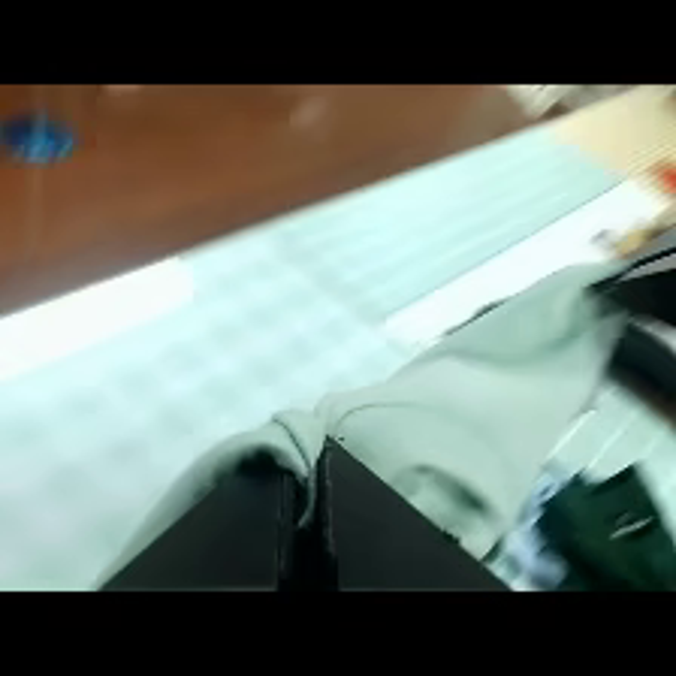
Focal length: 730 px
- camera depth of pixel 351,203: 1.384m
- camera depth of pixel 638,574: 0.847m
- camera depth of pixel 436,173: 1.610m
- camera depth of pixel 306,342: 1.054m
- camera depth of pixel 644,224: 1.828m
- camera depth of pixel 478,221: 1.518m
